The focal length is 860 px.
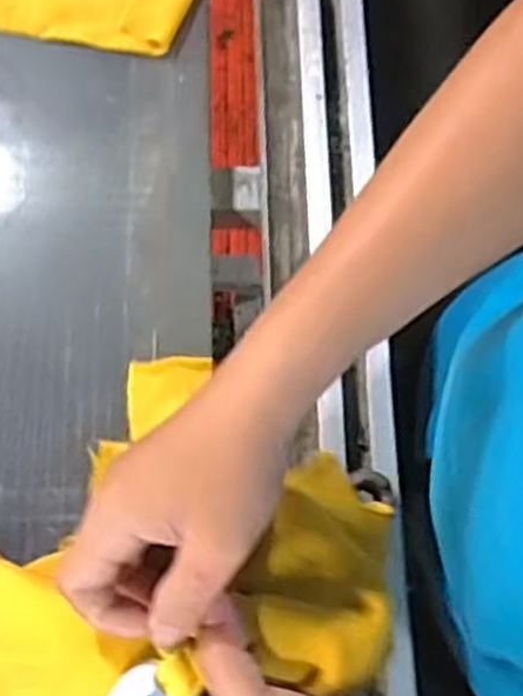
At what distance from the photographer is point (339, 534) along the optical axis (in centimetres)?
46.0

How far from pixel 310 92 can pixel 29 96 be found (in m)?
0.217

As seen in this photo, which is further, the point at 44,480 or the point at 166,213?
the point at 166,213

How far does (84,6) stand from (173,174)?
0.523 ft

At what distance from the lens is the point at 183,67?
2.200ft

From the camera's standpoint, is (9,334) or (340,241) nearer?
(340,241)

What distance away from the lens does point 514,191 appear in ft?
1.224

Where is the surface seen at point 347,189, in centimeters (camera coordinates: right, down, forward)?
(6.4, -12.0, 64.2)

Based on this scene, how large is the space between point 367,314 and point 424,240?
1.61 inches

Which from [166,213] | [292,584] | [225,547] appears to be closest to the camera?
[225,547]

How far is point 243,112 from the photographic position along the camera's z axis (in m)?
0.974

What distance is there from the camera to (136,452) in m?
0.377

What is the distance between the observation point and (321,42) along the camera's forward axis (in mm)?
647

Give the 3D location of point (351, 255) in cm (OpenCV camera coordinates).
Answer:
(3.9, -4.1, 37.3)

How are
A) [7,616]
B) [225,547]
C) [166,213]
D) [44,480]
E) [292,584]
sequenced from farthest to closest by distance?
1. [166,213]
2. [44,480]
3. [7,616]
4. [292,584]
5. [225,547]

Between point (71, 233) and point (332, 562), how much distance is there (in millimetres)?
314

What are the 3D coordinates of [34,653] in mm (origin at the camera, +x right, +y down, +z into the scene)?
(-117, 157, 445)

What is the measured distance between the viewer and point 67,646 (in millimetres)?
437

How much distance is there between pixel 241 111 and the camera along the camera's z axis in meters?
0.975

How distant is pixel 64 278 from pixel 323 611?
12.20 inches

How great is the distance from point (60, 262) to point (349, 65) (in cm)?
26.3

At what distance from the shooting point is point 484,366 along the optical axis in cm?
42.1

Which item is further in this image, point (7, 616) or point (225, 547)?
point (7, 616)
